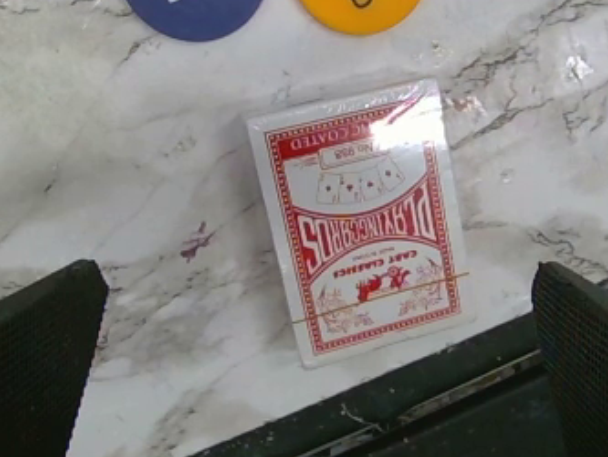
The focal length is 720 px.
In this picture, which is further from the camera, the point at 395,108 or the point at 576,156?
the point at 576,156

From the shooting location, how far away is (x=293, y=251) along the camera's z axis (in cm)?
24.0

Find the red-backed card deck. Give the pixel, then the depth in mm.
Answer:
[353,220], 240 mm

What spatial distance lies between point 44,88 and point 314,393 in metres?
0.145

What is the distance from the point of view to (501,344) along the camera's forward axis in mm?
289

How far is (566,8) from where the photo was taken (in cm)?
25.3

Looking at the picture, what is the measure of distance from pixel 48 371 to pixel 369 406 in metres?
0.178

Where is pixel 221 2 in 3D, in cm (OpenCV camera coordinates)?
(-2.6, -7.3, 22.9)

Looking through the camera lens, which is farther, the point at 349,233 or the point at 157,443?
the point at 157,443

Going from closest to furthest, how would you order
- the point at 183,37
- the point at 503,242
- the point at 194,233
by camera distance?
the point at 183,37 < the point at 194,233 < the point at 503,242

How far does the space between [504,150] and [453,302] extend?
0.197 ft

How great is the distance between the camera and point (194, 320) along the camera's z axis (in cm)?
26.0

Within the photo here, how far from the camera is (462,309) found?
25.7 cm

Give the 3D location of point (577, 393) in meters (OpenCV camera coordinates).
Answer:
(0.047, 0.029, 0.123)

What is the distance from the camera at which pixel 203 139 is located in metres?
0.243

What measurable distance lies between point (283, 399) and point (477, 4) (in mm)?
162

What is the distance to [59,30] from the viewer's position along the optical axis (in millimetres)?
226

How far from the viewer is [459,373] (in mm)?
289
